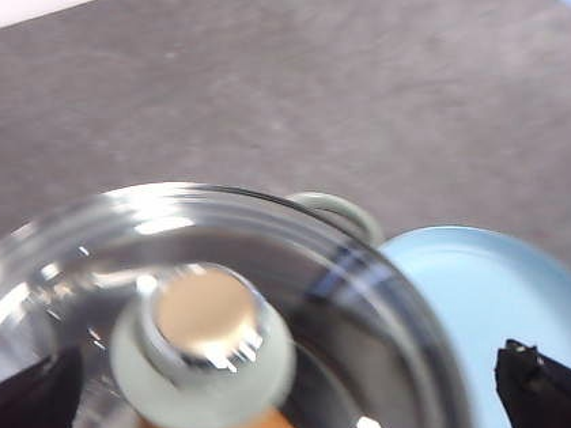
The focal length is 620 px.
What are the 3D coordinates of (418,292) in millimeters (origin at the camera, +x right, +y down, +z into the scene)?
(70, 42, 323)

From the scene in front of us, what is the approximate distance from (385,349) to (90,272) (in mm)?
160

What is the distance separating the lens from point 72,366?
123 mm

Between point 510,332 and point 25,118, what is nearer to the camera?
point 510,332

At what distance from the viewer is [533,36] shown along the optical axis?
32.20 inches

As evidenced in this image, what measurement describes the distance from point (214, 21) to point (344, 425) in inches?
21.06

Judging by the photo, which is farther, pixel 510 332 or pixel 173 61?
pixel 173 61

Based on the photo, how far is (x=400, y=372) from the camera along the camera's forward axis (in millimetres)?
317

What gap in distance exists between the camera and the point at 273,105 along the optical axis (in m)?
0.646

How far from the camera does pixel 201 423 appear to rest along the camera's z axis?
0.752 ft

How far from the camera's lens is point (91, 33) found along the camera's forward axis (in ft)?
2.268

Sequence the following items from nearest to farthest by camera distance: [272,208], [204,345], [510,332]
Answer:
[204,345]
[272,208]
[510,332]

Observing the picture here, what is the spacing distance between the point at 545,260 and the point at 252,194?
0.288 m

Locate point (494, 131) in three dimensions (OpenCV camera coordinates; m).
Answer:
(0.223, -0.088, 0.662)

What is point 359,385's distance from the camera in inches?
14.12

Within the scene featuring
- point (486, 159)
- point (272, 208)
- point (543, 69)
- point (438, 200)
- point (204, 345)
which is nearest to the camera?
point (204, 345)

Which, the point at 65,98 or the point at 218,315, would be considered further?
the point at 65,98

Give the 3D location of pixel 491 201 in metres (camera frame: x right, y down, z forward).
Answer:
(0.195, -0.012, 0.585)

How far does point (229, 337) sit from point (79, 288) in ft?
0.393

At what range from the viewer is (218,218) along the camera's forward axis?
1.153 ft

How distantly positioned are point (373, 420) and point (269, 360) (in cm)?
13.1

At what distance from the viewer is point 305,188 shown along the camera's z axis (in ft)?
1.854

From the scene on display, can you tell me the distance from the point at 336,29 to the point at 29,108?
0.374 meters
